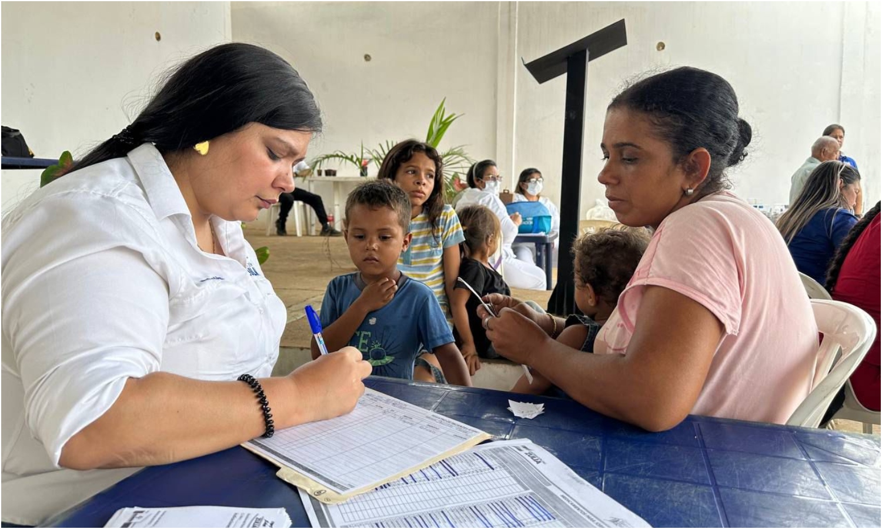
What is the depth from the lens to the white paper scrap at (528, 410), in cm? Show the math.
Edge pixels: (507, 408), (543, 412)
True span across the view ≈ 6.0 cm
Span in pixels = √((543 - 507)² + (412 - 408)²) = 36 px
Focal length ≈ 610 px
Depth = focal length · true span / span in pixels = 610 · 6.0 / 36 = 101.7 cm
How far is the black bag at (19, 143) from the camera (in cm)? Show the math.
Edge pixels: (2, 153), (33, 153)
True span across the view ≈ 17.3 cm
Span in pixels = 33 - 2 = 31 px
Depth = focal length · true span / span in pixels = 610 · 17.3 / 31 = 340.4 cm
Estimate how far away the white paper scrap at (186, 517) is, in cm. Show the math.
Edge pixels: (112, 516), (289, 516)
True span across the view ≈ 19.3 cm
Span in pixels = 289 - 112 = 177 px
Depth = focal length · true span / span in pixels = 610 · 19.3 / 177 = 66.5 cm
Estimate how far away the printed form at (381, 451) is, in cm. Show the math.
Edge pixels: (241, 445), (489, 435)
True span across the view ≈ 34.0 cm
Span in pixels = √((489 - 241)² + (445 - 435)²) = 248 px
Depth = focal length · true span / span in pixels = 610 · 34.0 / 248 = 83.6 cm
